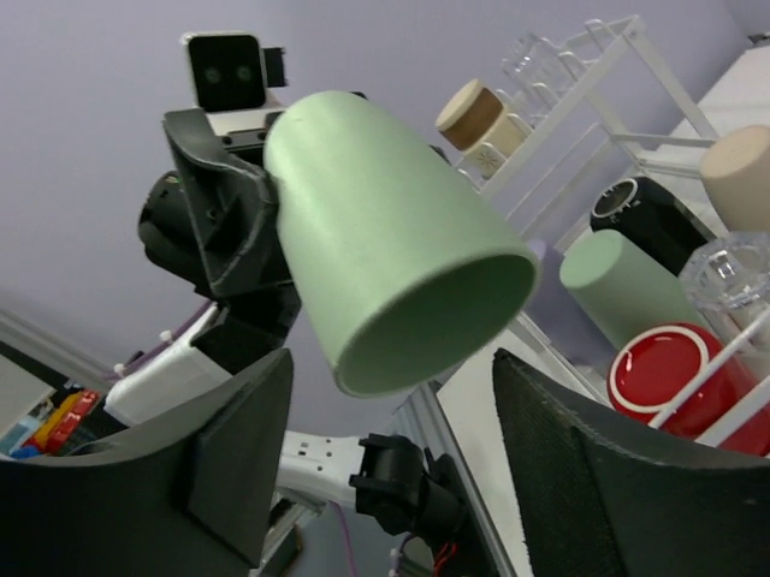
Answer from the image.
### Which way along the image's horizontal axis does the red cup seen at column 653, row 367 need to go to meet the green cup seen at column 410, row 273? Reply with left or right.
left

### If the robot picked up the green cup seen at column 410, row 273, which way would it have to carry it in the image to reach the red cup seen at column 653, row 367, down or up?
down

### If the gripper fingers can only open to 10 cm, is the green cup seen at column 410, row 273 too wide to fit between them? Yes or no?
no

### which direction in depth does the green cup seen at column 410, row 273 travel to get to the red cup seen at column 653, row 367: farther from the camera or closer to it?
farther

